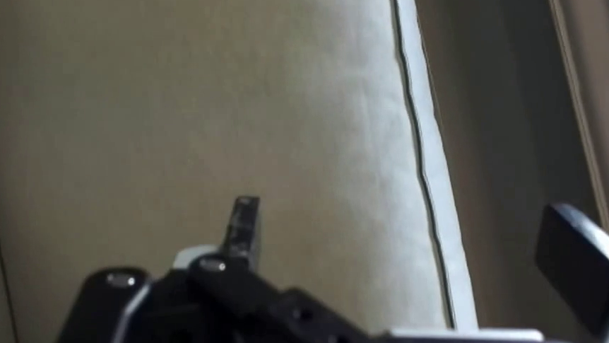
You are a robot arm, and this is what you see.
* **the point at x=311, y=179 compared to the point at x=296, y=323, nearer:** The point at x=296, y=323.
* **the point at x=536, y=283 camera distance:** 0.766m.
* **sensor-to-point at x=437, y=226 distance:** 0.481m.
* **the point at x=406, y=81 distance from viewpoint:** 0.489m.
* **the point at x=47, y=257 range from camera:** 0.490m.
